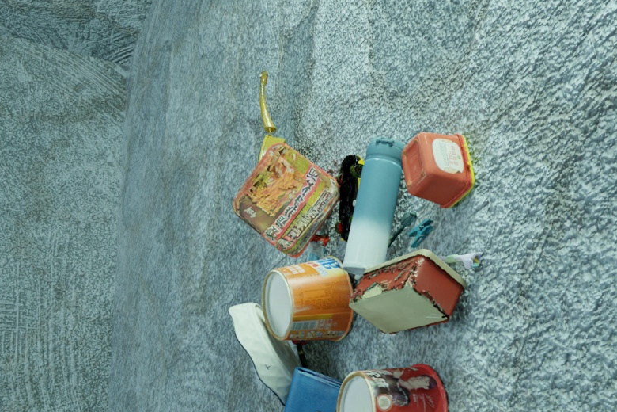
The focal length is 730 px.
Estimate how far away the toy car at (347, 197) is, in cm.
123.8
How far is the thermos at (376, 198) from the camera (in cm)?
112.6
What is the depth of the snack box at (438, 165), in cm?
99.6
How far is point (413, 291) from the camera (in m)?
0.961
